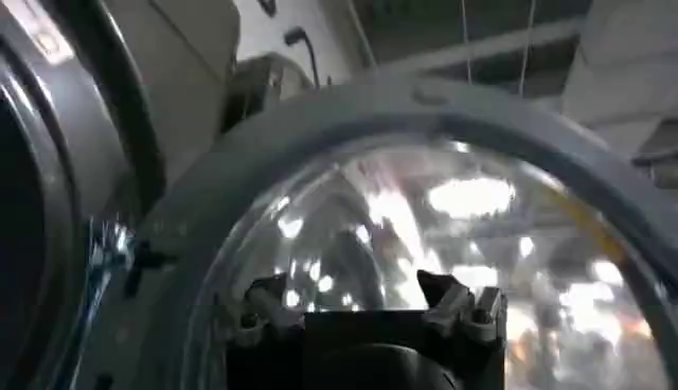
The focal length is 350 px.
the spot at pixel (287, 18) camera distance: 257.4 centimeters.
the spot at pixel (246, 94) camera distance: 57.5 centimeters.
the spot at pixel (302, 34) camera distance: 283.2 centimeters.
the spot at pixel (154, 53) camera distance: 35.4 centimeters.
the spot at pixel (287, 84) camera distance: 59.7 centimeters.
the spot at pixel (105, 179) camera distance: 30.6 centimeters.
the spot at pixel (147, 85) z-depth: 34.2 centimeters.
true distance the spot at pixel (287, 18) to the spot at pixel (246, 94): 232.6 centimeters.
